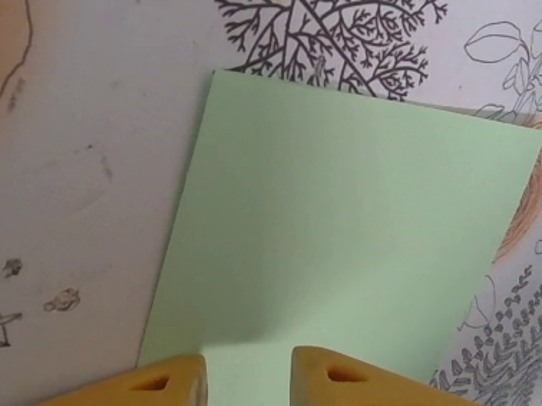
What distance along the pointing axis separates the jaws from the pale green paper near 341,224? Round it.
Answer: about 2 cm
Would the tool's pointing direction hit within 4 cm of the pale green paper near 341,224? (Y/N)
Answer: Y
